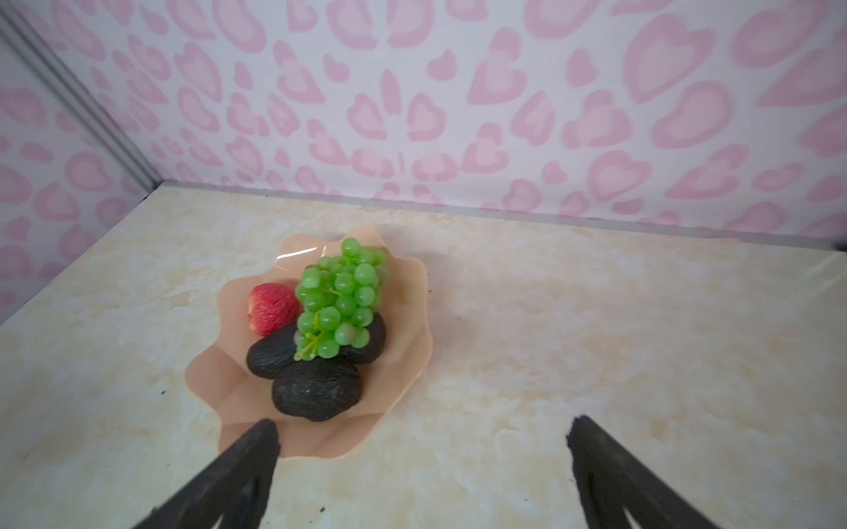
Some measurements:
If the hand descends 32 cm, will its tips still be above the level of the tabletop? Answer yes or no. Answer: No.
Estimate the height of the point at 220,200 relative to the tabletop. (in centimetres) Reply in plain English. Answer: Its height is 0.0 cm.
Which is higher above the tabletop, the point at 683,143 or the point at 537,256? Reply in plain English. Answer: The point at 683,143 is higher.
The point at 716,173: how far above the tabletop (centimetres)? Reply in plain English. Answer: Its height is 6.6 cm.
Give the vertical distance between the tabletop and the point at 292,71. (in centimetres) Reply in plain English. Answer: It's 18.2 cm up.
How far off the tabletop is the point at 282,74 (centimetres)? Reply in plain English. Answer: It's 17.9 cm up.
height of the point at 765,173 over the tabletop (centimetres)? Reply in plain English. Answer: It's 6.9 cm up.
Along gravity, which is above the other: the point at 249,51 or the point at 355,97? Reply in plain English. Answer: The point at 249,51 is higher.
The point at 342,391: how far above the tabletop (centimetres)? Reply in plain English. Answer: It's 5.6 cm up.
